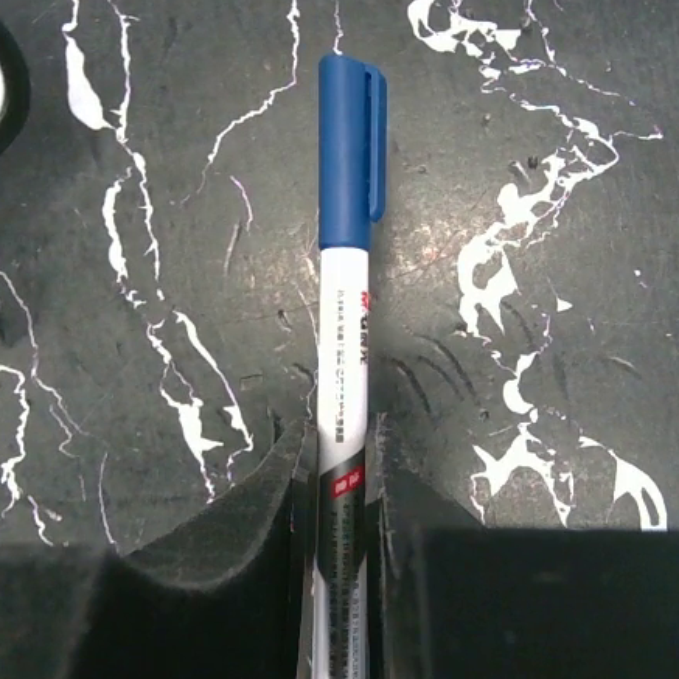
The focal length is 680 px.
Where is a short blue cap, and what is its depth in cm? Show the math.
Pixel: (351, 84)
Endpoints: (352, 59), (352, 246)
Size in the image = 246 - 59 = 187 px
True size ≈ 3.9 cm
Depth = focal length × true size / size in the image = 680 × 3.9 / 187 = 14.2 cm
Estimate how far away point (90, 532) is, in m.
0.193
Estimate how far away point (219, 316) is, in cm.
19.0
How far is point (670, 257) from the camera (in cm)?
18.4
